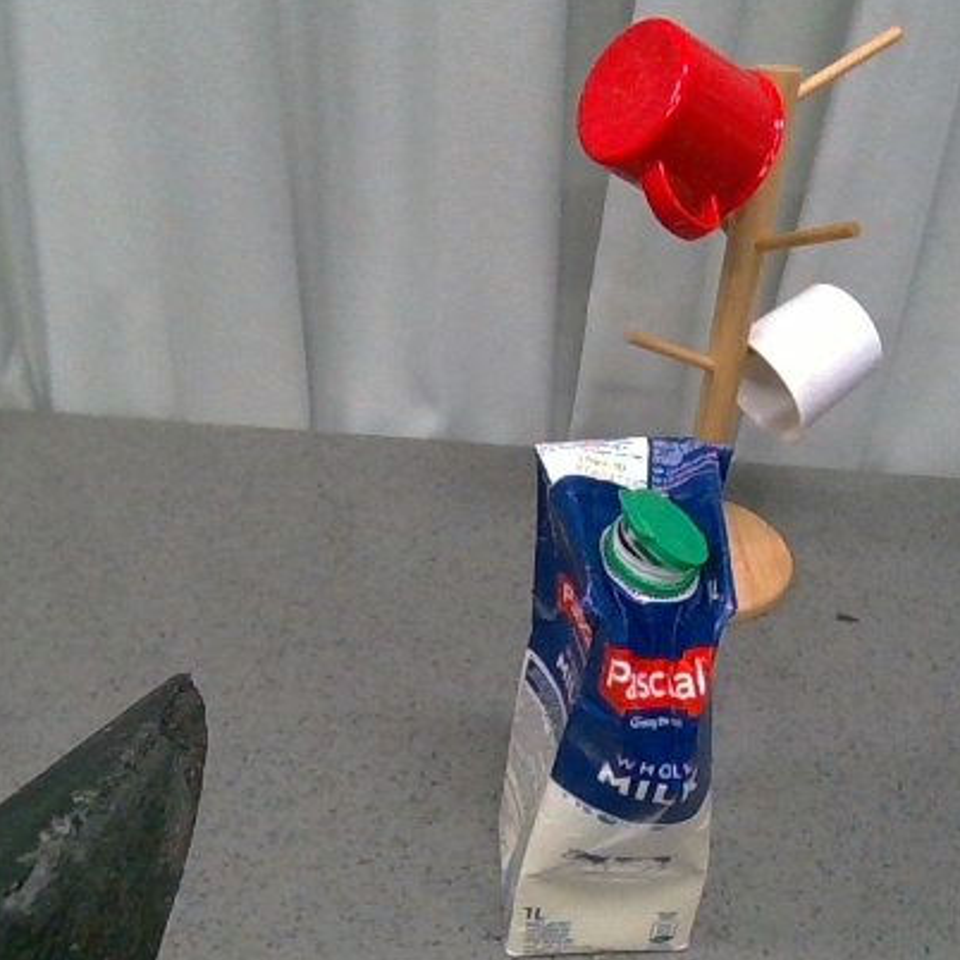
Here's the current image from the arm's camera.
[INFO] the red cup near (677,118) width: 9 centimeters
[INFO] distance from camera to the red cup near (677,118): 40 centimeters
